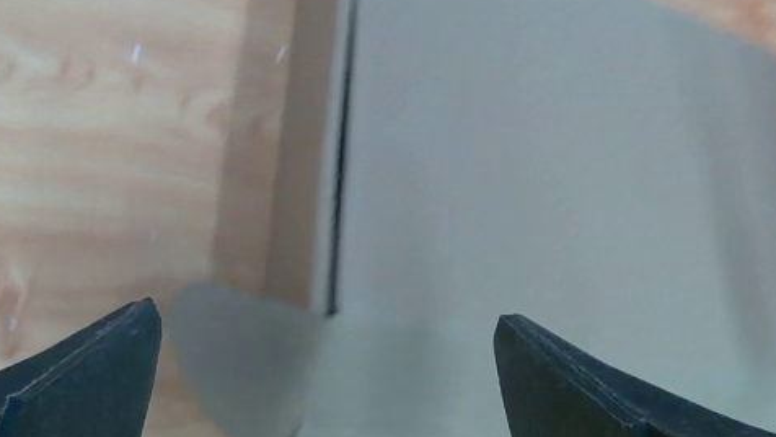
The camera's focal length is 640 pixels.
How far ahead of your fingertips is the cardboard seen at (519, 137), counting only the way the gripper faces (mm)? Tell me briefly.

Estimated 112 mm.

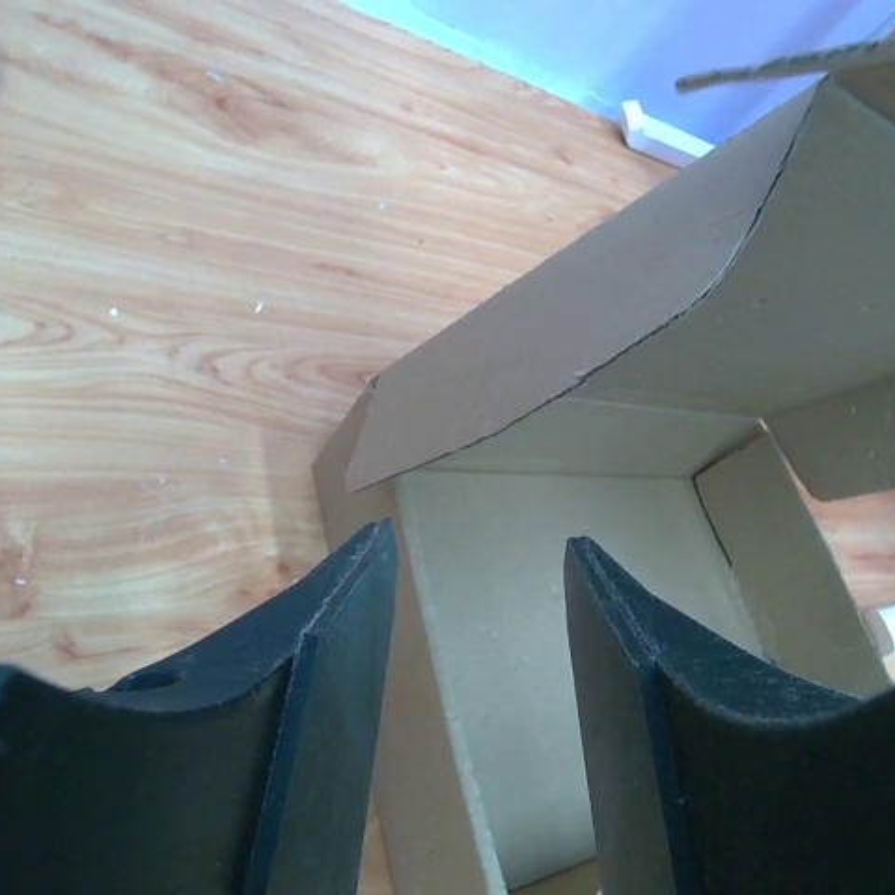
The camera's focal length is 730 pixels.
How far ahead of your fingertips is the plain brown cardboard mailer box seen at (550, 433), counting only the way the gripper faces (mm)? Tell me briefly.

Estimated 151 mm.

